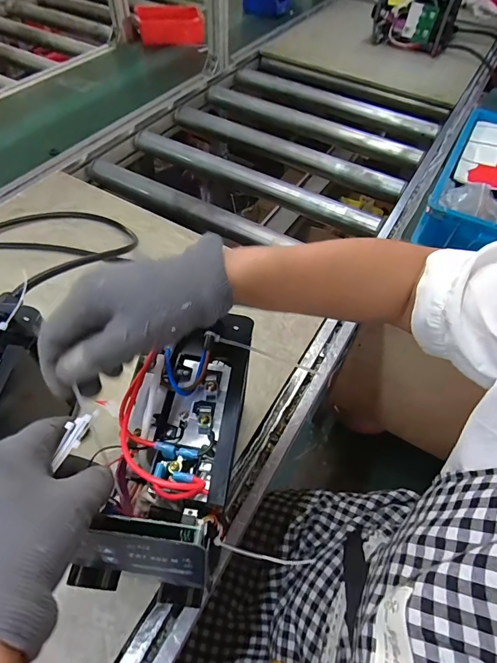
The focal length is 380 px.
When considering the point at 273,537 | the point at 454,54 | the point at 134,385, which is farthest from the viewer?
the point at 454,54

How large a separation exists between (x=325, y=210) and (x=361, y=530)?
1.864 feet

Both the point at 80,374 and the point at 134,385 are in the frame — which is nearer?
the point at 80,374

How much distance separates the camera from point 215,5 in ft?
3.15

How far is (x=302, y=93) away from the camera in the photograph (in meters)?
1.07

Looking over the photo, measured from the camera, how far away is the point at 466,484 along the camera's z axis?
0.30 m

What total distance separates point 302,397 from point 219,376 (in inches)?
7.16

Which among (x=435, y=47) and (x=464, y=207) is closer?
(x=464, y=207)

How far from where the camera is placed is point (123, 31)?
1138mm

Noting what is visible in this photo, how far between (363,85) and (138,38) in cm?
68.9

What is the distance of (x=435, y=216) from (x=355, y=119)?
0.62 metres

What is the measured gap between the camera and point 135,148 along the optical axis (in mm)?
917

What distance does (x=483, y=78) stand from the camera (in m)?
1.17

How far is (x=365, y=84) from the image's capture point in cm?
109.9

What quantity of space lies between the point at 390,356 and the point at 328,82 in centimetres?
90.0

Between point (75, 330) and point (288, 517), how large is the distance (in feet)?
1.50

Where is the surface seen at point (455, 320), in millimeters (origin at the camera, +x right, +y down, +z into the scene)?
(166, -9, 309)

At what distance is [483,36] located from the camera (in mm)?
1351

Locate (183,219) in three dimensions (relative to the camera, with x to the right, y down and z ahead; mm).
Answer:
(-131, -223, 754)

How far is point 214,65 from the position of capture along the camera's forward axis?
41.22 inches

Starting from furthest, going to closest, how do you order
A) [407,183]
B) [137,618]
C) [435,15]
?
[435,15] > [407,183] > [137,618]

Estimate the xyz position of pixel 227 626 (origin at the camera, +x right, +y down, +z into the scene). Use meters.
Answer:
(-0.031, 0.423, 0.545)
